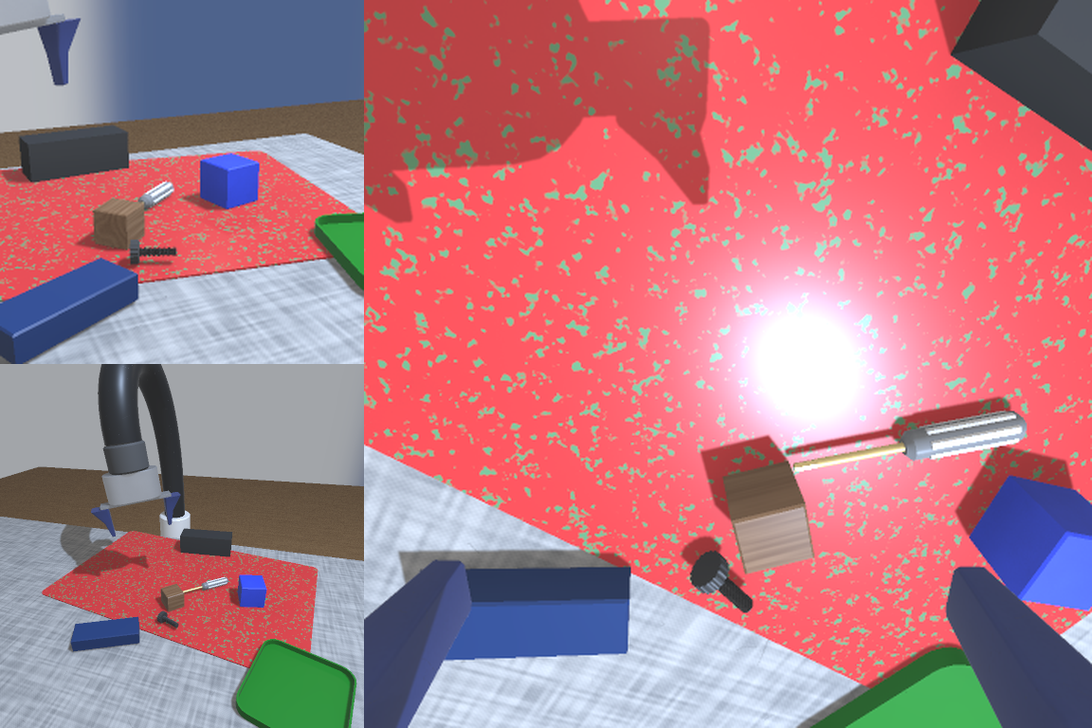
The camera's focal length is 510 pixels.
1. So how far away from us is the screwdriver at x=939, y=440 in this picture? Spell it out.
nine inches
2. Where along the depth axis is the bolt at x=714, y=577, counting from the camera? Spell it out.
nine inches
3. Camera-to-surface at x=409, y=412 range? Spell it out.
eight inches
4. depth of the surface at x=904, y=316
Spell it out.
eight inches
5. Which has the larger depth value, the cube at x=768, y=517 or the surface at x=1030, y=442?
the surface at x=1030, y=442
